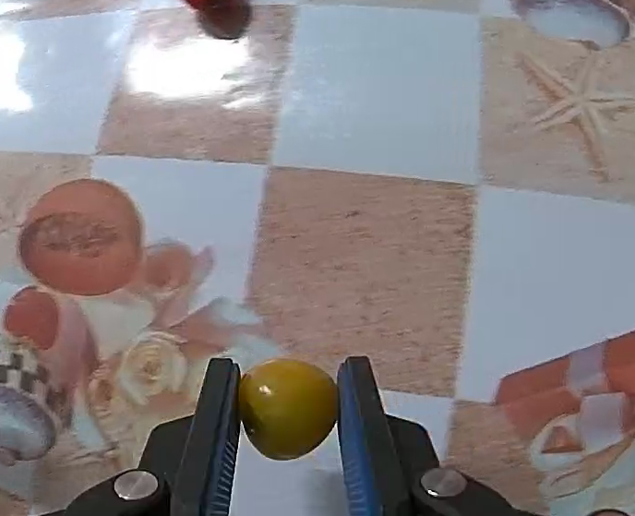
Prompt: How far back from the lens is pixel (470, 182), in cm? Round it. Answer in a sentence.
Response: From where the picture was taken, pixel (470, 182) is about 17cm away.

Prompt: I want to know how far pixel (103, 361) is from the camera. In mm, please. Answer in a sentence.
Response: Measured from the camera, pixel (103, 361) is 176mm away.

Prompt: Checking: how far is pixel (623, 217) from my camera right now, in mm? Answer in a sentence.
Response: Pixel (623, 217) is at a depth of 159mm.

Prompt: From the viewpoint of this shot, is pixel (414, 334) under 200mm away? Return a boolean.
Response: true

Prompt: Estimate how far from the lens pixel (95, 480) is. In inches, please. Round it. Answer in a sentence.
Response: The distance between the lens and pixel (95, 480) is 7in.

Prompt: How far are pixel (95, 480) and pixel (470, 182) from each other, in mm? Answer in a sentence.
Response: Between pixel (95, 480) and pixel (470, 182), the distance is 154mm.

